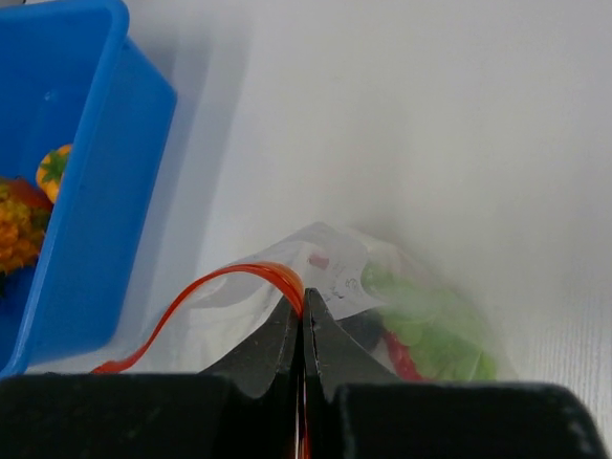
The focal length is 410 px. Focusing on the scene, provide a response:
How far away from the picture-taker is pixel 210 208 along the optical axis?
46.3 cm

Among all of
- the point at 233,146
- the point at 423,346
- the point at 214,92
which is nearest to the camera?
the point at 423,346

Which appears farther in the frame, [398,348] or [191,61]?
[191,61]

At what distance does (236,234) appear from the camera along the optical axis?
1.449ft

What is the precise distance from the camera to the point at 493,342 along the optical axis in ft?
1.059

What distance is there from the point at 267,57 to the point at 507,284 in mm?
359

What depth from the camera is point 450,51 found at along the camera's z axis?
402 millimetres

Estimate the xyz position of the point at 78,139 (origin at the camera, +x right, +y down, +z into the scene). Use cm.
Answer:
(-21.0, -8.3, 38.1)

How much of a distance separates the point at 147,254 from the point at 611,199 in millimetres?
460

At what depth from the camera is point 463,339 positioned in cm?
32.3

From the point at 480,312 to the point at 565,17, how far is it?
278mm

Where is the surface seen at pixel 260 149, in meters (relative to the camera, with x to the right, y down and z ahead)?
(-0.050, -0.088, 0.457)

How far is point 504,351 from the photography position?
0.320 metres

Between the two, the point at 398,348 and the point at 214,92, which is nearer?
the point at 398,348

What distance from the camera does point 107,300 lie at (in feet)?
1.464

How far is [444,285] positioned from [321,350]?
286 mm

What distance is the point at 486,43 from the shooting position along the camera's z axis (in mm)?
390
